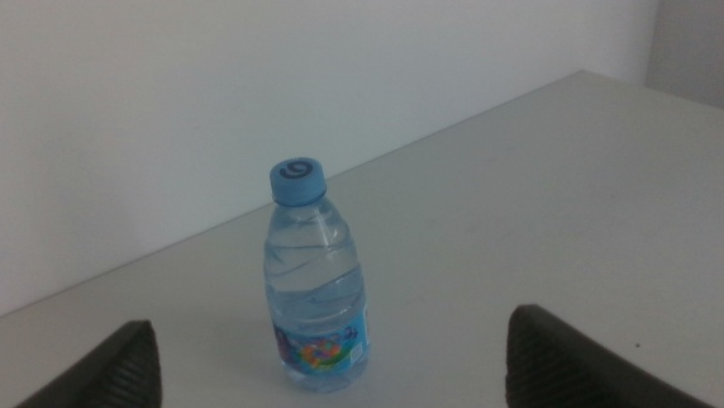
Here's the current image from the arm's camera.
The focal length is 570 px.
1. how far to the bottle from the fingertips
My estimate: 24.3 cm.
